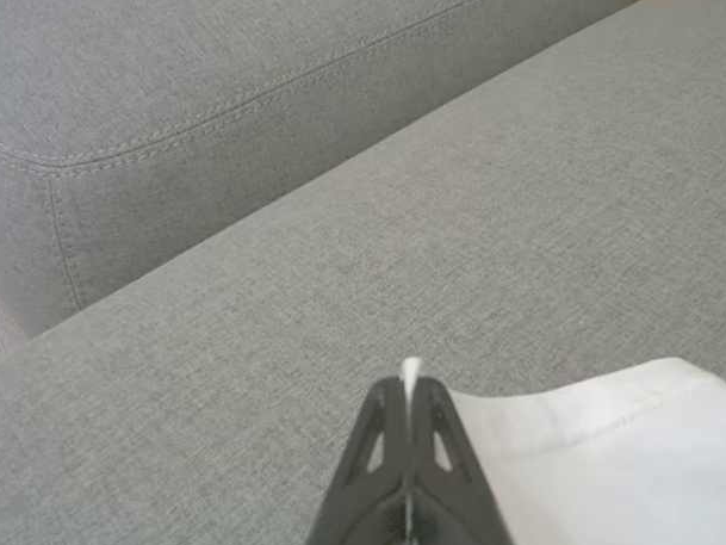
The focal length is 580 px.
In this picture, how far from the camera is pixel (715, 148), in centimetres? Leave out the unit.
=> 24.1
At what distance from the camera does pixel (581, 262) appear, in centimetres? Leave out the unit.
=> 20.1
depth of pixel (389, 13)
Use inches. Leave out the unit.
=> 15.3
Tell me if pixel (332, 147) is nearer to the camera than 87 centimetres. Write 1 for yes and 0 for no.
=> 1
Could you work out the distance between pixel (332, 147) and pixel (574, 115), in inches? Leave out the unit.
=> 6.2
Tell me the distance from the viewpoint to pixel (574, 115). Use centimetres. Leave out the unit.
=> 27.0
